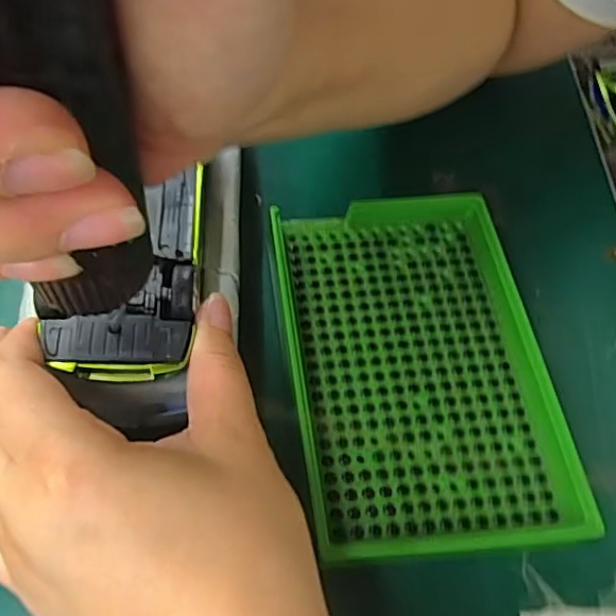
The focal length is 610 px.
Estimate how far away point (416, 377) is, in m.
0.219
